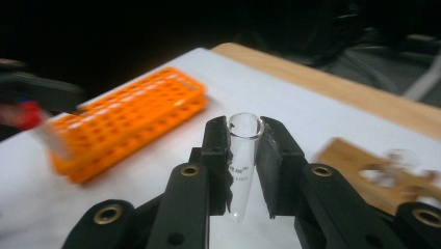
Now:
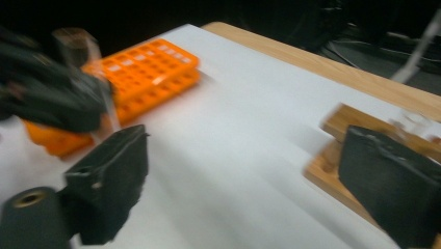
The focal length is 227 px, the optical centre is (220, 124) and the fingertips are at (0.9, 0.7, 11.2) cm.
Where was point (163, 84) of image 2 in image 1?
[172, 112]
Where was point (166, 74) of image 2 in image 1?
[175, 102]
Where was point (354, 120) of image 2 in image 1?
[346, 155]
